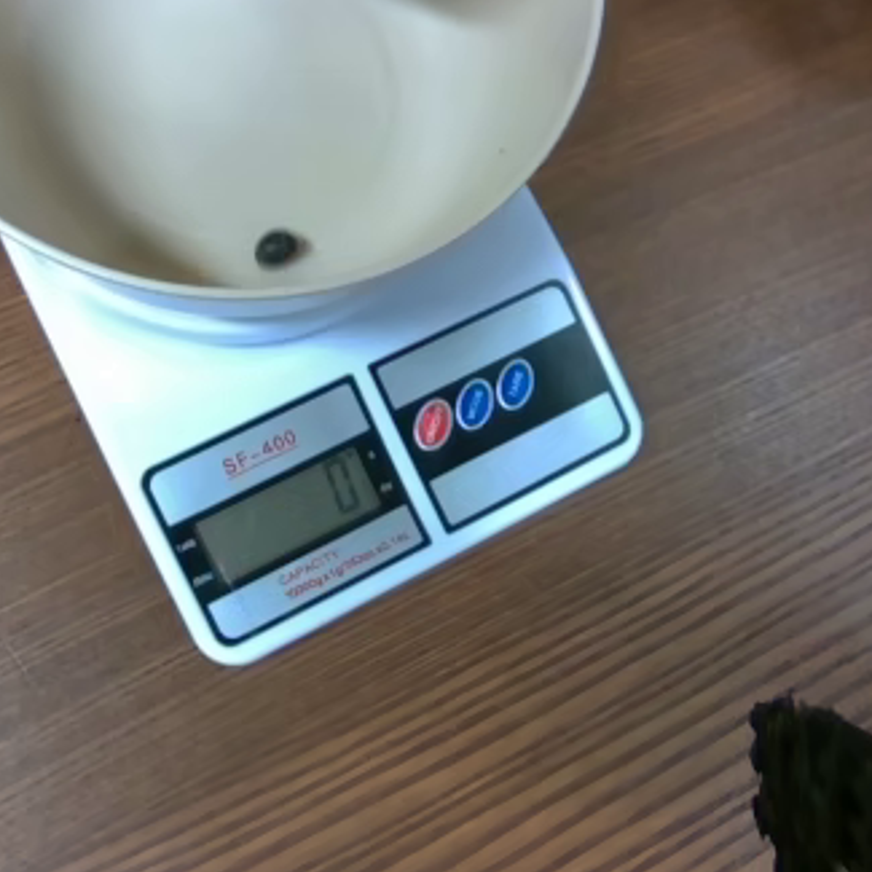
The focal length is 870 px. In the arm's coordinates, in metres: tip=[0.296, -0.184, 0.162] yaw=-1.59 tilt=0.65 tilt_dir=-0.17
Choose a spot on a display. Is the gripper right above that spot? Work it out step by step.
Display: pixel (320, 500)
Spot straight below the gripper: (300, 648)
Offset right in the image ≈ 0.004 m
Offset up in the image ≈ 0.043 m
Image right, in the arm's axes = (cos(yaw), sin(yaw)) = (cos(-1.59), sin(-1.59)) = (-0.019, -1.000)
Image up, in the arm's axes = (-sin(yaw), cos(yaw)) = (1.000, -0.019)
Move = offset right × image right + offset up × image up = 0.004 × (-0.019, -1.000) + 0.043 × (1.000, -0.019) = (0.043, -0.005) m
New position = tip + move = (0.296, -0.184) + (0.043, -0.005) = (0.339, -0.189) m
Distance to move = √(0.043² + (-0.005)²) = 0.043 m
Lined up (within 0.02 m)? 0.043 ≥ 0.02, so no
